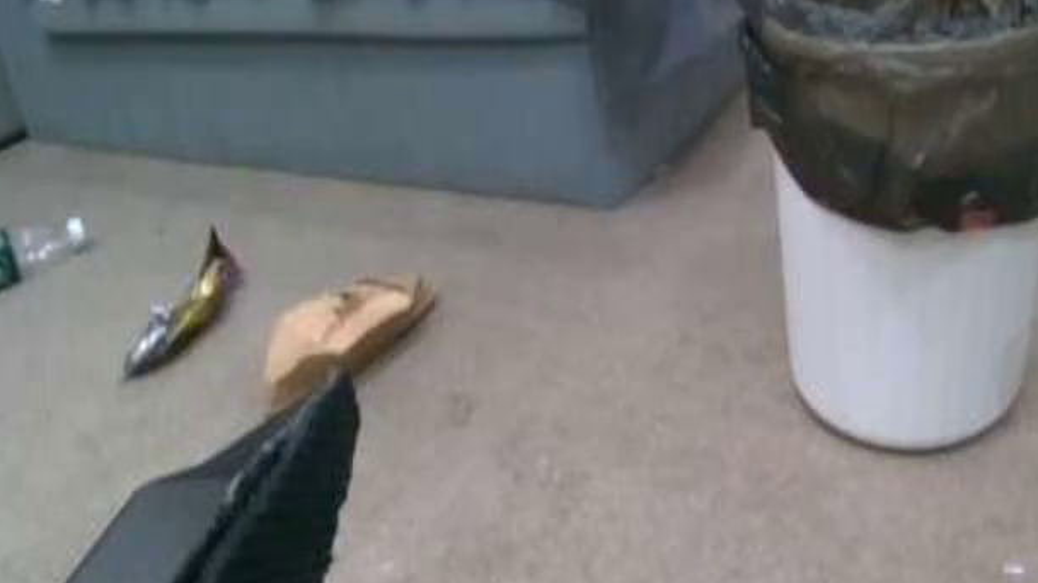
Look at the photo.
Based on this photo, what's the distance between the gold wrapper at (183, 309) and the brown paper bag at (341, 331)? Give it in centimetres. 22.5 cm
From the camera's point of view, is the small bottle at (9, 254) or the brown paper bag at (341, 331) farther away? the small bottle
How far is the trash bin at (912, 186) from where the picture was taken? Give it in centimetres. 52.6 cm
